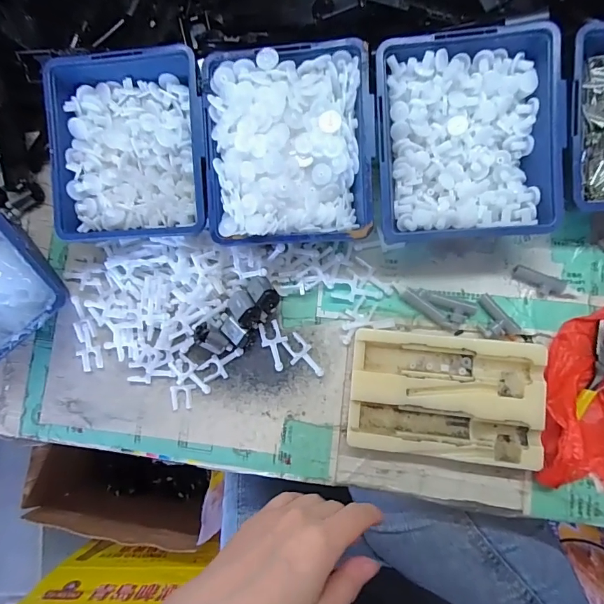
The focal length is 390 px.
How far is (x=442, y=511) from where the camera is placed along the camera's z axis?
13.00 inches

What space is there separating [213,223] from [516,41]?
24.9 centimetres

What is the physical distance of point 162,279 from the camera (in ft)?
1.083

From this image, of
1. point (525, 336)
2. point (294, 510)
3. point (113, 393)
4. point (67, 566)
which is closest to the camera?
point (294, 510)

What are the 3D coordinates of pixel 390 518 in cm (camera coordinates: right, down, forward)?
(8.0, 19.5, 35.3)

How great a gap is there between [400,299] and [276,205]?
125 mm

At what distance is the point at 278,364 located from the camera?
12.74 inches

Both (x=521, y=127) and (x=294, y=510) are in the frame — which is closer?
(x=294, y=510)

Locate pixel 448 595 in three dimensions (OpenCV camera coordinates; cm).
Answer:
(12.4, 24.7, 33.0)

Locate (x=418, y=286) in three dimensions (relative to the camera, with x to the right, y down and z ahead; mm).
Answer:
(95, -13, 319)

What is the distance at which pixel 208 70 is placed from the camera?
0.289 meters

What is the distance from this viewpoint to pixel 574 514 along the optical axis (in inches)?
11.41

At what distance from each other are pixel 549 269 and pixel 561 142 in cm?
9.5

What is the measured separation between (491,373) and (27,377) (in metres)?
0.393

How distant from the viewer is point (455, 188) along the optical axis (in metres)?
0.295

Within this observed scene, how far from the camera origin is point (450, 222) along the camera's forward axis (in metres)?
0.287

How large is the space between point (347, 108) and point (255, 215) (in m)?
0.103

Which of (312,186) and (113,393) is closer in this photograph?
(312,186)

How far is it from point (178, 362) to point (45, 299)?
125 millimetres

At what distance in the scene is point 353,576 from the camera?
24.6cm

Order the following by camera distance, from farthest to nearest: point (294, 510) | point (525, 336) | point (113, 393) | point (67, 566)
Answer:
point (67, 566) → point (113, 393) → point (525, 336) → point (294, 510)

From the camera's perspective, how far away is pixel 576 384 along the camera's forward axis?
0.953 feet

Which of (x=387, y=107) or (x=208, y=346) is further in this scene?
(x=208, y=346)
